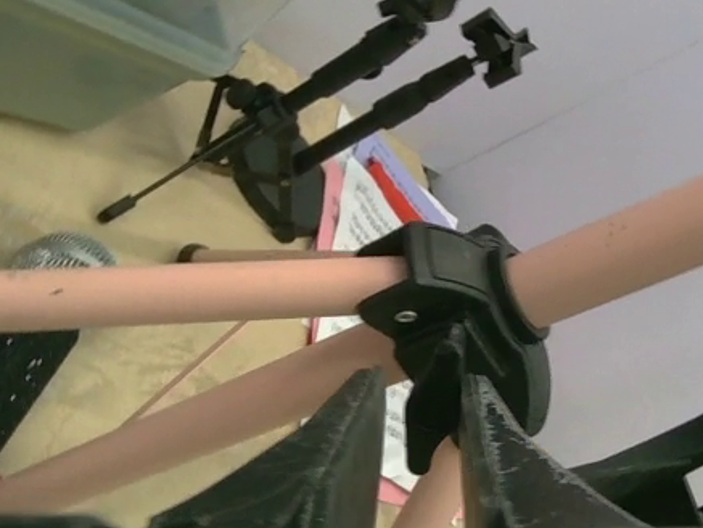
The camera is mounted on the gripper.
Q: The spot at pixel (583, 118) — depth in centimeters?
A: About 82.1 cm.
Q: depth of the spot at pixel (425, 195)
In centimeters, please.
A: About 81.6 cm.
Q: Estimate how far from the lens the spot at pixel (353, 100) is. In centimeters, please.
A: It's 76.2 cm away.
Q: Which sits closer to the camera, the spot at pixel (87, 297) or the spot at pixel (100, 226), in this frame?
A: Pretty sure it's the spot at pixel (87, 297).
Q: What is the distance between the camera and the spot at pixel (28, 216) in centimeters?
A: Roughly 39.7 cm.
